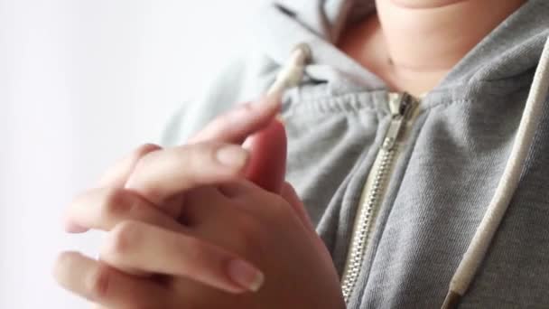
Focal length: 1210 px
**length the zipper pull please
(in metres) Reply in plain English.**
0.033 m or so.

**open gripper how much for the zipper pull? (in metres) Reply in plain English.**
Something like 0.008 m.

